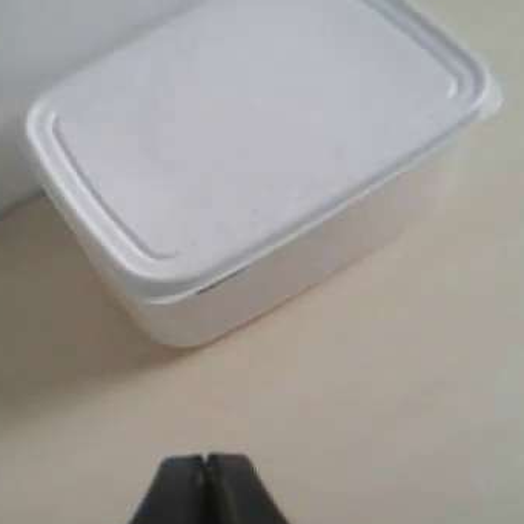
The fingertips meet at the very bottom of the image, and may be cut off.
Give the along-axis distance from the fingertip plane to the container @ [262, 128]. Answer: 23.7 cm
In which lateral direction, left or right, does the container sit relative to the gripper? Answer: right
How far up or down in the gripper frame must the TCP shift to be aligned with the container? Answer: up: 3.0 cm
